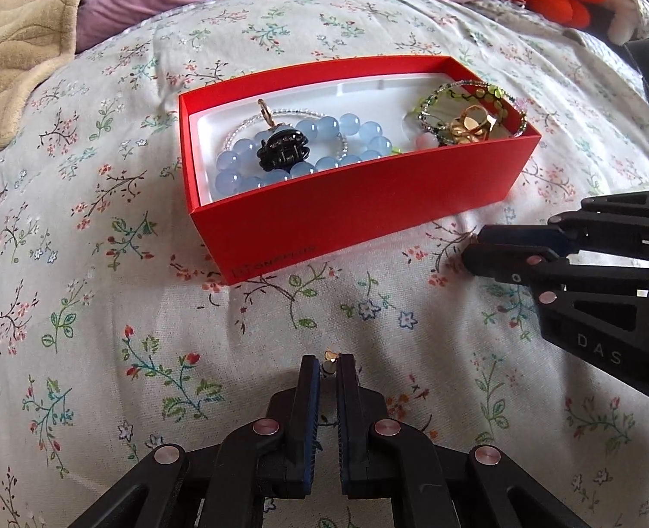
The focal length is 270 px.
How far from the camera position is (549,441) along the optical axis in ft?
0.340

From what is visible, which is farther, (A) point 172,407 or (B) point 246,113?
(B) point 246,113

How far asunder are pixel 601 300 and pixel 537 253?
0.043m

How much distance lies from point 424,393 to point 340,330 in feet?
0.149

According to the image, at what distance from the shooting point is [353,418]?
0.265 ft

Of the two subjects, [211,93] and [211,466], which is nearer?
[211,466]

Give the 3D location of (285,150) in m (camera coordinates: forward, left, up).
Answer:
(0.130, 0.017, 0.049)

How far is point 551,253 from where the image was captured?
113 mm

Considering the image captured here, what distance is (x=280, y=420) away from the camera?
0.083 meters

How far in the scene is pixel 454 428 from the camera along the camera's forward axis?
11.1 centimetres

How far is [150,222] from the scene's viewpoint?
164 millimetres

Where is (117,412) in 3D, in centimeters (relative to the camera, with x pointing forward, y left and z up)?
(10.6, 9.3, -6.5)

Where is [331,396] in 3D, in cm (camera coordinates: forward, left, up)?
(11.9, -0.3, -5.3)

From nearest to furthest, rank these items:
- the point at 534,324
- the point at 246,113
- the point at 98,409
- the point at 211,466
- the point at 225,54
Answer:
the point at 211,466, the point at 98,409, the point at 534,324, the point at 246,113, the point at 225,54

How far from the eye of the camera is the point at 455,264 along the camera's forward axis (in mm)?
153

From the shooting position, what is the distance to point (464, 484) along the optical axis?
2.26 inches

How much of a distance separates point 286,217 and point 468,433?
118 millimetres

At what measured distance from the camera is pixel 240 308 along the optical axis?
5.54 inches

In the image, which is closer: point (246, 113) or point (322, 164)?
point (322, 164)

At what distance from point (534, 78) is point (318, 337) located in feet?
1.269

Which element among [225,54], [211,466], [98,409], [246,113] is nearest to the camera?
[211,466]

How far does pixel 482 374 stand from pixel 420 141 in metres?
0.120

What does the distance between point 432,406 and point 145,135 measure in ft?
0.850
